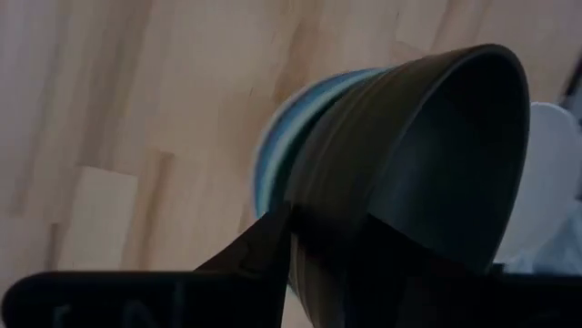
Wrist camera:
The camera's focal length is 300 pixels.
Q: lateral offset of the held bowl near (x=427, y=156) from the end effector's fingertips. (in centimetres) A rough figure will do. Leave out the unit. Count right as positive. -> 6
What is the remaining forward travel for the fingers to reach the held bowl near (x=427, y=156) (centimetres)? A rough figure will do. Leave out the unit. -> 5
